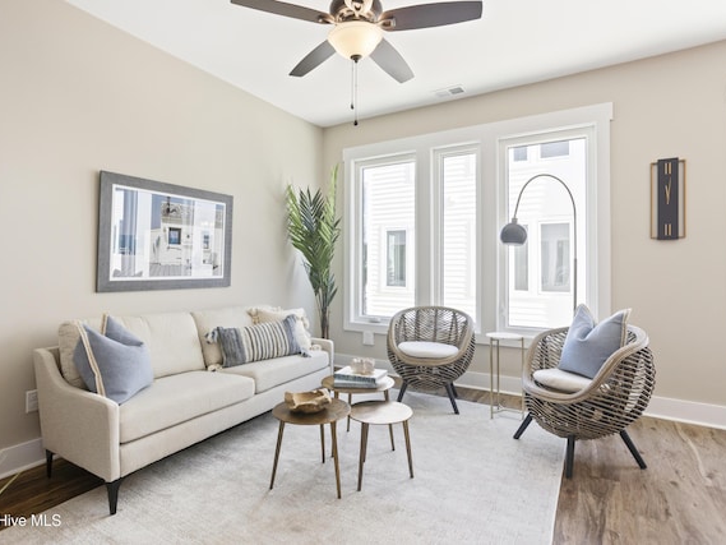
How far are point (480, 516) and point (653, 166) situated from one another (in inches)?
119

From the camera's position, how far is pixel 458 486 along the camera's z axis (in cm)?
240

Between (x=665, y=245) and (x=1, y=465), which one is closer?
(x=1, y=465)

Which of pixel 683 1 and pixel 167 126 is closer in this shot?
pixel 683 1

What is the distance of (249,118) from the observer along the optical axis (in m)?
4.20

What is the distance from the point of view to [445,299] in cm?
451

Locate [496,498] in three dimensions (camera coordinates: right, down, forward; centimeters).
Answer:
(71, 119, 230)

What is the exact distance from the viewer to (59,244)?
9.07 feet

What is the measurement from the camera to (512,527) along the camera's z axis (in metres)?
2.05

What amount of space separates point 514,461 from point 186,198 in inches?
123

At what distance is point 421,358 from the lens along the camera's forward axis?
3608 millimetres

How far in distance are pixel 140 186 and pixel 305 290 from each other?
221 centimetres

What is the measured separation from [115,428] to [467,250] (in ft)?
11.1

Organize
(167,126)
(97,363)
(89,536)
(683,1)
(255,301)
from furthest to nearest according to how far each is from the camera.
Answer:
1. (255,301)
2. (167,126)
3. (683,1)
4. (97,363)
5. (89,536)

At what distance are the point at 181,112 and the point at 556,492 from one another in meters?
3.77

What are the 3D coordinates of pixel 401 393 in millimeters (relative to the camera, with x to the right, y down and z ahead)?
(328, 1041, 3722)

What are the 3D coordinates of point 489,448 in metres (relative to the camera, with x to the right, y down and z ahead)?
(0.84, 1.17, 2.89)

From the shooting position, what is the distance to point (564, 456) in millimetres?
2794

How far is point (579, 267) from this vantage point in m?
3.86

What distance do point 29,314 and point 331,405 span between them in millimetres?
1946

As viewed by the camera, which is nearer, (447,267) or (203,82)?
(203,82)

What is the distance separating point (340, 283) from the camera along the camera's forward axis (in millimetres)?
5121

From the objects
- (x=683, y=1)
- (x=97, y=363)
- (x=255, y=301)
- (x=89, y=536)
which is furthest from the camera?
(x=255, y=301)
